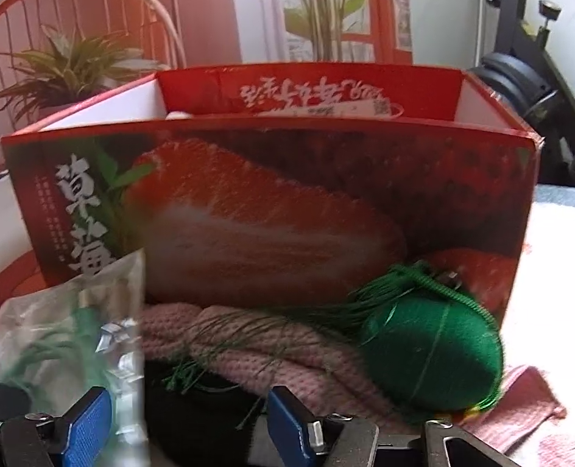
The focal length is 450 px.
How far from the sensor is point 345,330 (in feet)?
0.667

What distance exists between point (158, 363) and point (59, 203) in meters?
0.127

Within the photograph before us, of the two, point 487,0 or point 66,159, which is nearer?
point 66,159

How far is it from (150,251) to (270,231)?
7.7 cm

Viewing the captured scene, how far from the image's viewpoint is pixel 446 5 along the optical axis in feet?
4.074

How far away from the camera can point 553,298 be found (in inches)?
11.53

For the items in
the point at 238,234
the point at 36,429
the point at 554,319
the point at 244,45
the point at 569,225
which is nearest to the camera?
the point at 36,429

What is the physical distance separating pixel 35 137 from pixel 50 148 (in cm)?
1.4

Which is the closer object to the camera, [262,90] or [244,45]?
[262,90]

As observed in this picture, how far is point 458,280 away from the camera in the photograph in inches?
8.26

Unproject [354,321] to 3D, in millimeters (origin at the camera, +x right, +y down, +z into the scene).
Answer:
(31, 39, 204)

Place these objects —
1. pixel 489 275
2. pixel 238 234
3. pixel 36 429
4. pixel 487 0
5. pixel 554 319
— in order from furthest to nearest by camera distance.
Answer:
pixel 487 0, pixel 554 319, pixel 238 234, pixel 489 275, pixel 36 429

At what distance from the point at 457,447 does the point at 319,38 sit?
2.976ft

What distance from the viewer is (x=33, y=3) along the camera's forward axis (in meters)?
0.671

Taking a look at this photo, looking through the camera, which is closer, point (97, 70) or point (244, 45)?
point (97, 70)

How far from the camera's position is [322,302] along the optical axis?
0.245m

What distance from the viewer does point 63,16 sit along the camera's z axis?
70.4cm

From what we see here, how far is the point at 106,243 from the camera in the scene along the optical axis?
265mm

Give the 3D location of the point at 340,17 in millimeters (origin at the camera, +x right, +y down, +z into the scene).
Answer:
(127, -444, 866)

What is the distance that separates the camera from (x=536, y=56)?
882 mm

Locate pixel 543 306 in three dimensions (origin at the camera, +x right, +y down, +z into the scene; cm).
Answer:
(18.5, 4.4, 28.4)

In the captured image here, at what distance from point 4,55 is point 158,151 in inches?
28.19

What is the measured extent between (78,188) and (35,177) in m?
0.035
